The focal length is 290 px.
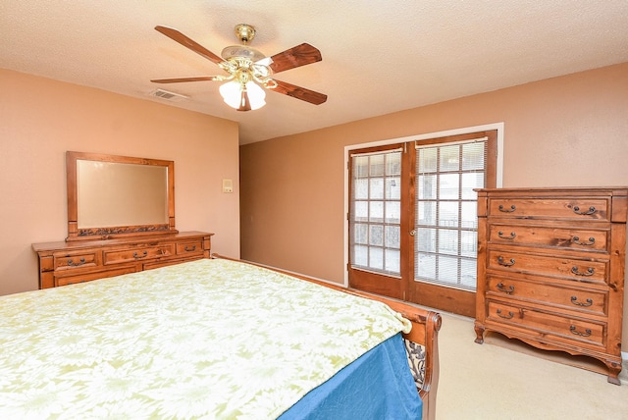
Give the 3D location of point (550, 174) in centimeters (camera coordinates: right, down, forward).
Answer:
(224, -34, 278)

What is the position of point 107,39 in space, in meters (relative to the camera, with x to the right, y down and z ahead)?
(-1.52, -1.25, 2.16)

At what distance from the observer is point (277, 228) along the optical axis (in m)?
5.39

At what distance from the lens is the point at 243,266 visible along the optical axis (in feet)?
7.39

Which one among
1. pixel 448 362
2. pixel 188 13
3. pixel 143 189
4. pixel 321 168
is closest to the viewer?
pixel 188 13

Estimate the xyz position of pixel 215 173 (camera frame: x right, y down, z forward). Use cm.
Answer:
(-138, -51, 411)

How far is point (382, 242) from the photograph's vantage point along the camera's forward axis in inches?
158

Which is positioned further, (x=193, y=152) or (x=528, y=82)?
(x=193, y=152)

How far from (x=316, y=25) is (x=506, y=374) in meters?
2.91

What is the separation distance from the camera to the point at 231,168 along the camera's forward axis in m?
4.29

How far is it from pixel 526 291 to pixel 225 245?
11.6ft

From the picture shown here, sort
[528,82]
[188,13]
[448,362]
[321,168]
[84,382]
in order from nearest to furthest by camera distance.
[84,382] → [188,13] → [448,362] → [528,82] → [321,168]

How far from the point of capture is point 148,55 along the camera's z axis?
2385 mm

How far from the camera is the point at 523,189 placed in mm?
2447

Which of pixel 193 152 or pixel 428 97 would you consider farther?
pixel 193 152

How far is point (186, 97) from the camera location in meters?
3.35

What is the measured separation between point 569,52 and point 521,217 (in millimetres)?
1326

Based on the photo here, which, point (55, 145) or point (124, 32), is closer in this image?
point (124, 32)

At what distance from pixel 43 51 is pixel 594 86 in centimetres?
461

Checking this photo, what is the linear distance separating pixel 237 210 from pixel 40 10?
289 centimetres

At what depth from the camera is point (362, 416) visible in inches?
40.8

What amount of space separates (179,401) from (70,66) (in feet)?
10.2

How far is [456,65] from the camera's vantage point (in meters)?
2.52
